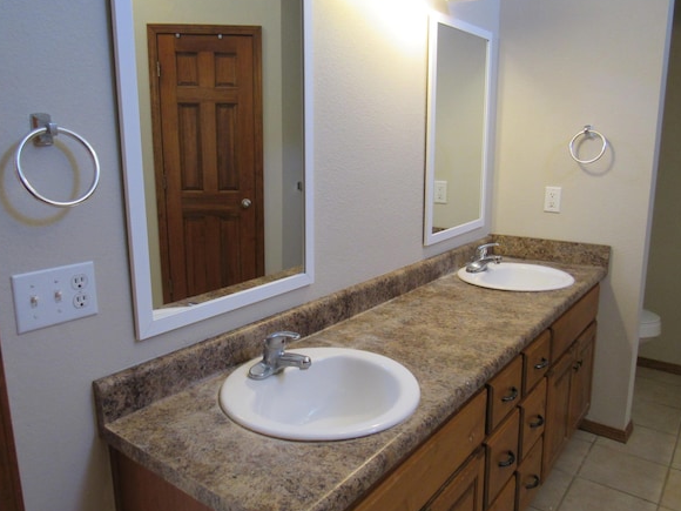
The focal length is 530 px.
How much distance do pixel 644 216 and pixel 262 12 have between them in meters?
1.79

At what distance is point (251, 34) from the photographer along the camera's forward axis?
4.26ft

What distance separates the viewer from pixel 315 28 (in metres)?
1.43

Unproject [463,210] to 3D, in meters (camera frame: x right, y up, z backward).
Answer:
(0.54, 0.20, -2.35)

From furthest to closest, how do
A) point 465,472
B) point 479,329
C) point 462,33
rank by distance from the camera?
point 462,33, point 479,329, point 465,472

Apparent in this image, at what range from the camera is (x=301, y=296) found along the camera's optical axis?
152 centimetres

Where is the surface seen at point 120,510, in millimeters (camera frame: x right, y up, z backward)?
(-457, -529, -1106)

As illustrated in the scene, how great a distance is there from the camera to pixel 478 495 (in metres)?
1.43

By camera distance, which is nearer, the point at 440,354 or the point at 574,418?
the point at 440,354

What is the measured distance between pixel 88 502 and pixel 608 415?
226 centimetres

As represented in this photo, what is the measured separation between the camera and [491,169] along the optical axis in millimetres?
2574

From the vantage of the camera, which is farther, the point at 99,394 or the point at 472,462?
the point at 472,462

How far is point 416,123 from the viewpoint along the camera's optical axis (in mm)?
1940

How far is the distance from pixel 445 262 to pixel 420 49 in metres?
0.83

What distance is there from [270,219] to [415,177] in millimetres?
746

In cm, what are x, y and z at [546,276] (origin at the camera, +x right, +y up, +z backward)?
(87, -9, -227)

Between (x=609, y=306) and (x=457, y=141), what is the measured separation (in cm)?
101

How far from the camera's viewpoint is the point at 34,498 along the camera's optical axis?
0.97 meters

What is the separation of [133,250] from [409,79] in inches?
47.6

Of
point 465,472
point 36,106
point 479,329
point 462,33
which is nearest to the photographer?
point 36,106

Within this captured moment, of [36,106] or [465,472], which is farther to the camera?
[465,472]

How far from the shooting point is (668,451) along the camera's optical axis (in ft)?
7.88

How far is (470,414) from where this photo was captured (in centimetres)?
131
